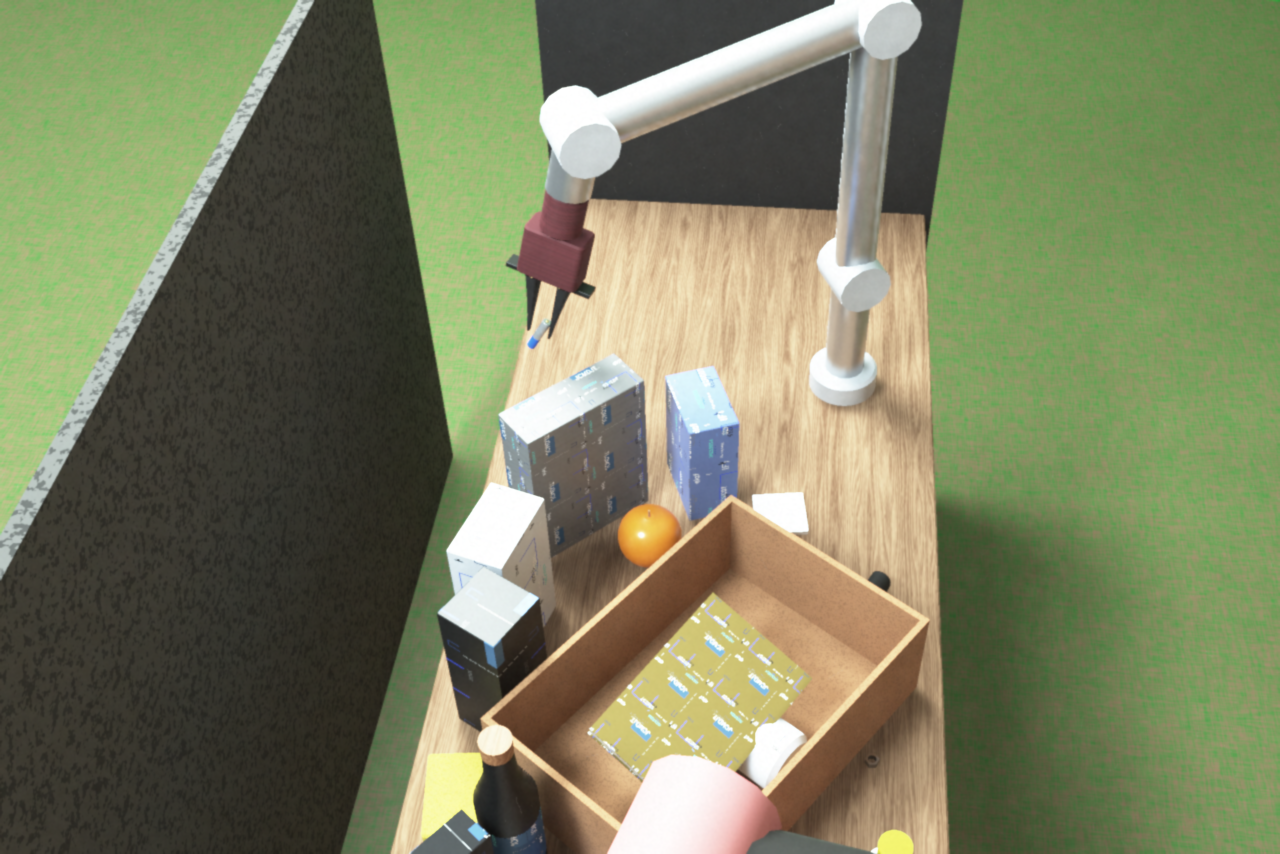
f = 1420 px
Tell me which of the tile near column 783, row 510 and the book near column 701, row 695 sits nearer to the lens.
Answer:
The book is closer to the camera.
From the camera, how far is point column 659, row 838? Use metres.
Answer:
About 0.90 metres from the camera.
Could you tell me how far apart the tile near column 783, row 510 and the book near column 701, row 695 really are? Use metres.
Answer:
Best guess: 0.34 metres.
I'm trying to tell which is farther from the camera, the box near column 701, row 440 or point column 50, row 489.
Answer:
It's the box near column 701, row 440.
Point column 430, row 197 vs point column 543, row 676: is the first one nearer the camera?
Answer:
Nope
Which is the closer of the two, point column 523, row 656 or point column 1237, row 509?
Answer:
Closer: point column 523, row 656
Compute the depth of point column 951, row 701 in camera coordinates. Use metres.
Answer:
That's 2.23 metres.
